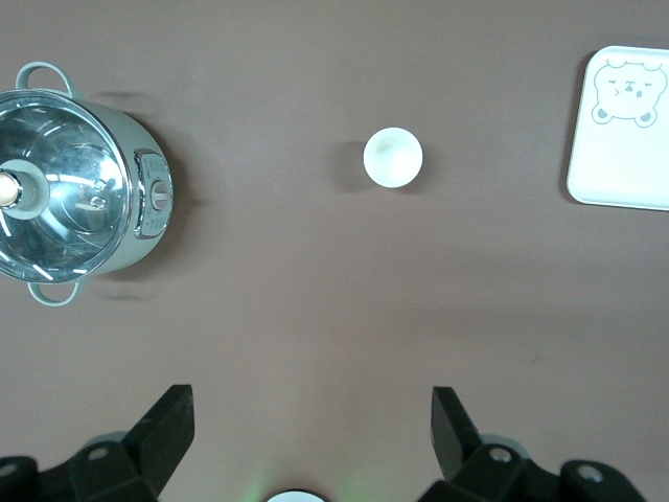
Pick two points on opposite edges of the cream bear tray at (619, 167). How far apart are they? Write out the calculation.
Actual size: about 22.3 cm
Edge pixels: (618, 47), (618, 205)
Apparent size = 205 - 47 = 158 px
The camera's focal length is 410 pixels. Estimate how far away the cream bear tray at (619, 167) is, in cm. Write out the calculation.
Depth = focal length * actual size / apparent size = 410 * 22.3 / 158 = 57.9 cm
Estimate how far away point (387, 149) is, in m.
0.539
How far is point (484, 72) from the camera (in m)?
0.587
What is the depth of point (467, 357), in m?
0.652
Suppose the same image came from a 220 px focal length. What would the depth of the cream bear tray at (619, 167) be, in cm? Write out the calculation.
Depth = focal length * actual size / apparent size = 220 * 22.3 / 158 = 31.1 cm
